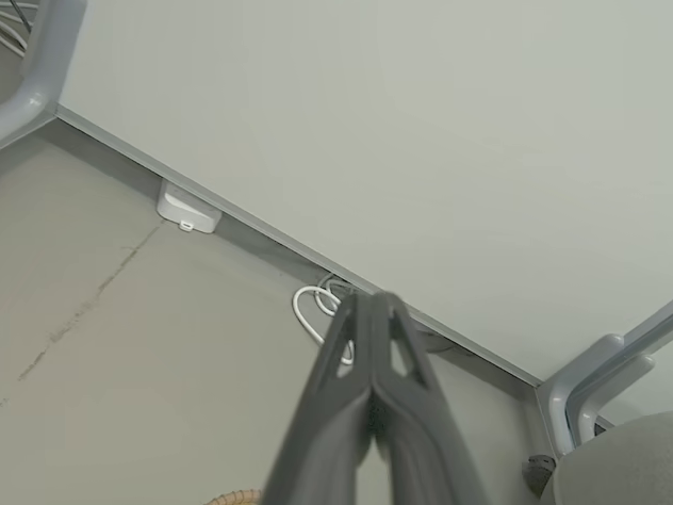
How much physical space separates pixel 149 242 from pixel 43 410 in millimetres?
299

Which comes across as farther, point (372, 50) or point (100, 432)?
point (372, 50)

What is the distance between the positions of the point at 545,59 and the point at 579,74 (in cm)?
4.9

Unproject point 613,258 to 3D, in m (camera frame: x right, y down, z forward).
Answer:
(0.431, 0.008, 0.770)

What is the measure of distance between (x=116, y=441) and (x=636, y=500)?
0.583 meters

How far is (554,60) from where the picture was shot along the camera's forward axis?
2.068 feet

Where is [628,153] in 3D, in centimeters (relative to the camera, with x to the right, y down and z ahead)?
(39.9, -13.5, 67.7)

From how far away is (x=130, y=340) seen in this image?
0.653m

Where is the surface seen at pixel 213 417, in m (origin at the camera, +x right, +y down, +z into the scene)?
(-0.147, 0.199, 0.635)

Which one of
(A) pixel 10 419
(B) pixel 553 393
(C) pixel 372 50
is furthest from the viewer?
(B) pixel 553 393

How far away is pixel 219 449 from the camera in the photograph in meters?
0.607

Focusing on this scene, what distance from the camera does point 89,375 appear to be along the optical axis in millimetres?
595

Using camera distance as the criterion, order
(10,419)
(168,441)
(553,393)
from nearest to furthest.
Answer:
(10,419) < (168,441) < (553,393)

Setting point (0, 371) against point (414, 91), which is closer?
point (0, 371)

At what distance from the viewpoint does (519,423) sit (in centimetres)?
93.9

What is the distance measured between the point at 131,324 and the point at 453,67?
517 millimetres

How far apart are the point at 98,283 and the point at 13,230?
0.393 feet

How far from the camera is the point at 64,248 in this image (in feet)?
2.293

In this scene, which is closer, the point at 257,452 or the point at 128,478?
the point at 128,478

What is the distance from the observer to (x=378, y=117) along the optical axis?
0.707 m

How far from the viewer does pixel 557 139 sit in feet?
2.242

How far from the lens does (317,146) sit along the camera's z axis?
2.440ft

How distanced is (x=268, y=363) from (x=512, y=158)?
44.6 centimetres
